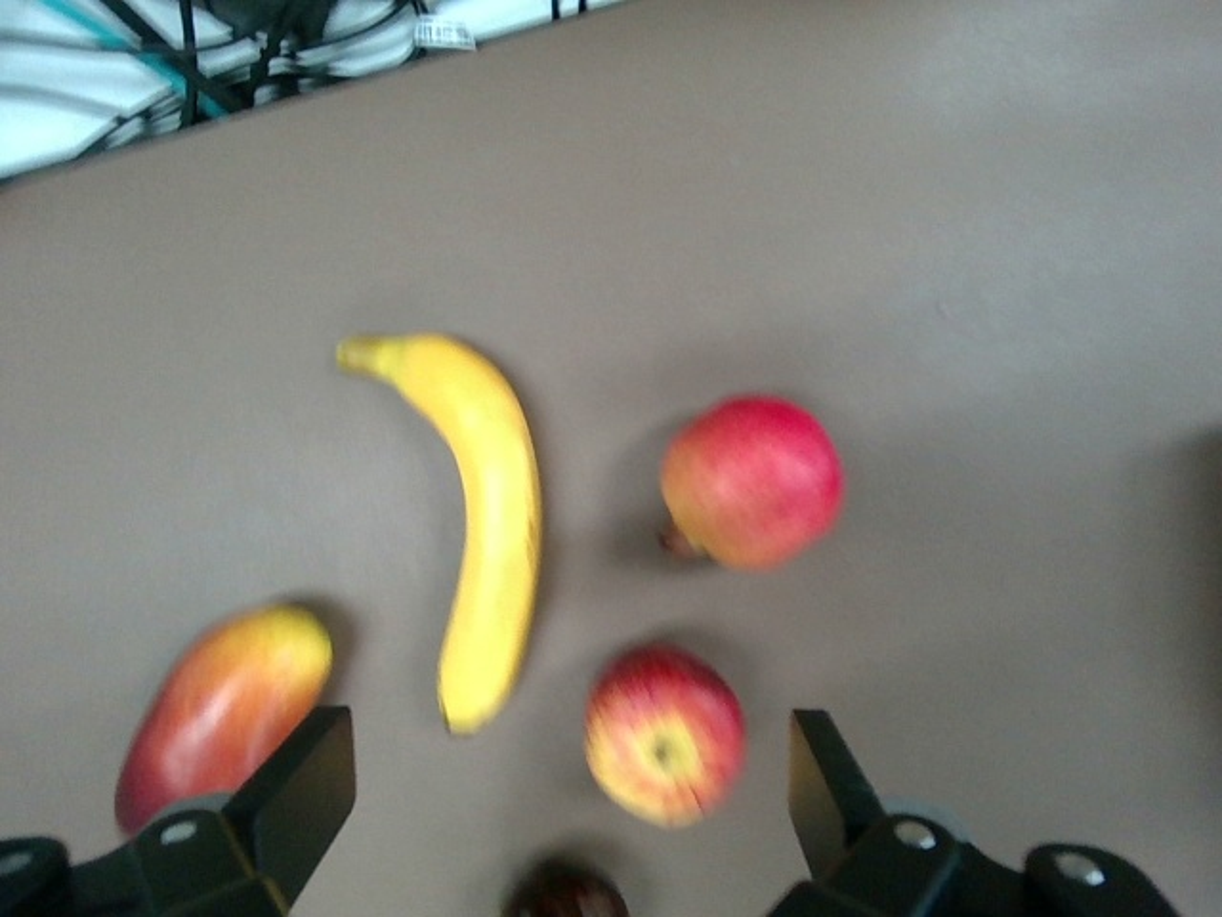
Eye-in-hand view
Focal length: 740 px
Query: More than 20 cm wide: is that true of the apple near <663, 736>?
Result: no
Query: depth from camera for the apple near <663, 736>
In centimeters, please. Reply in plain English.
Result: From the look of it, the apple near <663, 736> is 30.7 cm from the camera.
